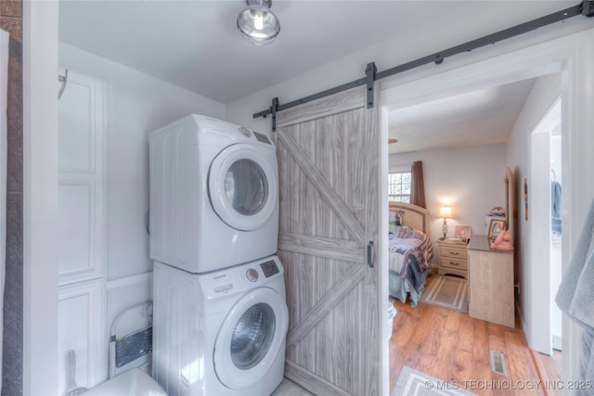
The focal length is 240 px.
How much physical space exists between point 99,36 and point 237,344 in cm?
203

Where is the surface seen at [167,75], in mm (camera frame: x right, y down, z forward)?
(-1001, -947, 1854)

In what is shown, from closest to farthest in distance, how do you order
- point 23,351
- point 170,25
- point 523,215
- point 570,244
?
point 23,351 < point 570,244 < point 170,25 < point 523,215

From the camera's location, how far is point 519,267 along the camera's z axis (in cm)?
283

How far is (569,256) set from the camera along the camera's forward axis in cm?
106

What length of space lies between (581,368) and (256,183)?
1.70 meters

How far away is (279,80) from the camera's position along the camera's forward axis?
1.91 meters

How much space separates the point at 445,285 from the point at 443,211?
137 cm

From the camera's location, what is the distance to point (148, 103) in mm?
1845

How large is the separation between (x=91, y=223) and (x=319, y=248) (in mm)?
1492

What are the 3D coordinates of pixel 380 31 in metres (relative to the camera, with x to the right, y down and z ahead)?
(0.47, -0.95, 1.36)

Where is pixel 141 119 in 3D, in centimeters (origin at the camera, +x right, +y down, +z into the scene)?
(-117, -59, 180)

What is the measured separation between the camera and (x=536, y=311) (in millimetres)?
2082

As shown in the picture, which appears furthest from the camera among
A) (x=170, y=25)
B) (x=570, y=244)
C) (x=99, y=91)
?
(x=99, y=91)

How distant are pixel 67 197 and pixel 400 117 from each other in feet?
10.3

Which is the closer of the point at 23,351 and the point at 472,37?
the point at 23,351

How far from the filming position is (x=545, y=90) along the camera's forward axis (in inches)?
68.0

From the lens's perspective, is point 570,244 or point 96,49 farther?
point 96,49

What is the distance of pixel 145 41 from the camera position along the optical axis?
4.77 feet

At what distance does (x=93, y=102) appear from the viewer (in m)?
1.54

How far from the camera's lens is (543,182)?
6.82 feet

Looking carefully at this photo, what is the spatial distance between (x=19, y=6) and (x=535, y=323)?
10.9ft

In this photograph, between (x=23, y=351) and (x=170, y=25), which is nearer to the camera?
(x=23, y=351)
